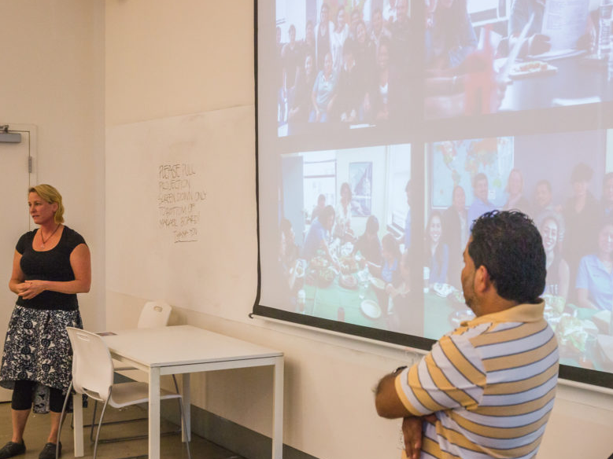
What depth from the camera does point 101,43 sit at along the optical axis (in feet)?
20.0

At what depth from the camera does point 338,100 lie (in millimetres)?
3493

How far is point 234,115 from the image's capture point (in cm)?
433

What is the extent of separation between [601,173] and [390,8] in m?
1.26

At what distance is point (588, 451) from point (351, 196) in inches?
58.8

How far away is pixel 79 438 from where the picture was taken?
14.6 feet

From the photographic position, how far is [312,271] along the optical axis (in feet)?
12.1

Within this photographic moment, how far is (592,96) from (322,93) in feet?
4.93

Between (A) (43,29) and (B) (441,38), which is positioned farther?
(A) (43,29)

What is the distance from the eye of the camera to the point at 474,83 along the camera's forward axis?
2789 mm

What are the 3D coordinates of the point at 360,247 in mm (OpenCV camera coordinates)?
(241, 80, 3363)

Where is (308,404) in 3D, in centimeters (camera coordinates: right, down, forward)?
(1, 88, 379)

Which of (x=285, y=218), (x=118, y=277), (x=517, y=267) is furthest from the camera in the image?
(x=118, y=277)

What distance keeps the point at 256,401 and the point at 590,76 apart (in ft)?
8.66

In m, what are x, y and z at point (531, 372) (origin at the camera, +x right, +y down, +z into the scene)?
(0.49, 0.31, 1.62)

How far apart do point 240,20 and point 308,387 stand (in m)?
2.09

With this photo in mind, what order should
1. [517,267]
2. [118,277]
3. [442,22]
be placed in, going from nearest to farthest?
[517,267]
[442,22]
[118,277]

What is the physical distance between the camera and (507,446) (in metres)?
1.64

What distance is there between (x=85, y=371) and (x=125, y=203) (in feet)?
6.50

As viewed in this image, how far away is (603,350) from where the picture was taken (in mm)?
2368

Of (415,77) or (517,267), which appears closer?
(517,267)

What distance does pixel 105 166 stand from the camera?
6.06 m

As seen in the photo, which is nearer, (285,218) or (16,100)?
(285,218)
